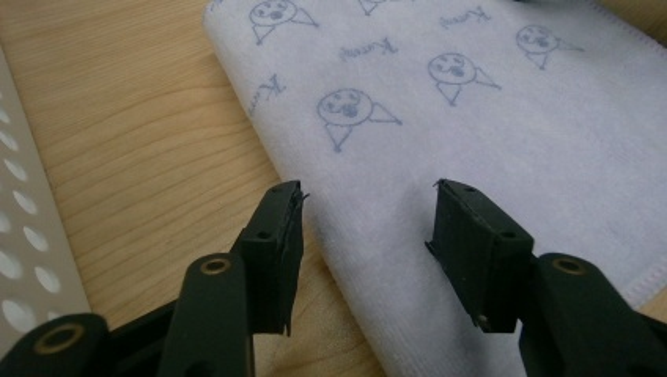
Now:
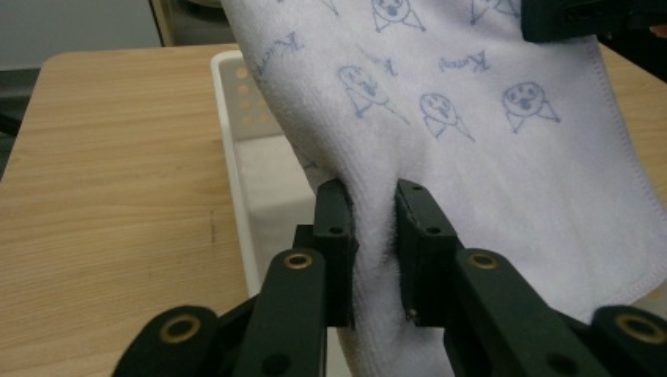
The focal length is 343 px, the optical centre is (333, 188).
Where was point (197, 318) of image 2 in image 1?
on the gripper
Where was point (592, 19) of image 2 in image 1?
moved
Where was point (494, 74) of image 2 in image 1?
moved
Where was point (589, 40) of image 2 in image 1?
moved
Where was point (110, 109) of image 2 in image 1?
out of view
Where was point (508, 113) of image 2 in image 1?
moved
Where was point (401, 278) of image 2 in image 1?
on the gripper
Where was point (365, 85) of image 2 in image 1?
moved
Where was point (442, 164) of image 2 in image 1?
moved
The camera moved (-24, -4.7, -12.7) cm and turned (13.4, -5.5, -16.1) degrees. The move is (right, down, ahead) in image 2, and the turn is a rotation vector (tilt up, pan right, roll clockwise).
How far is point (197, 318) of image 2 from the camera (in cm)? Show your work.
In image 1: it moves with the camera, so can't triangulate
Estimated depth: about 5.8 cm
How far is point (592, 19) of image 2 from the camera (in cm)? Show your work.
In image 1: it moved, so can't triangulate
Estimated depth: about 15.3 cm
